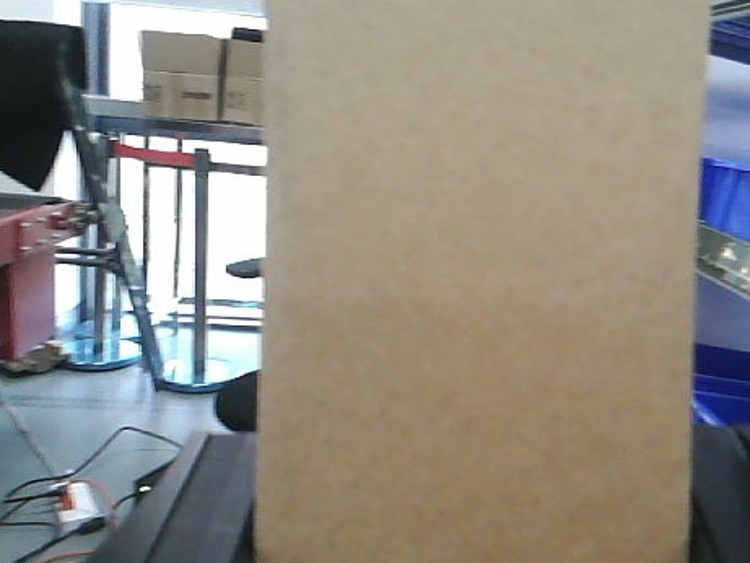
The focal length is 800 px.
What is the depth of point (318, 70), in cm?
8.4
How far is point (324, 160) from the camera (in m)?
0.084
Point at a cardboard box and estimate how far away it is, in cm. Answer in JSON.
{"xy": [485, 306], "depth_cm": 8.5}
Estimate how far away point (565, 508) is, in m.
0.086
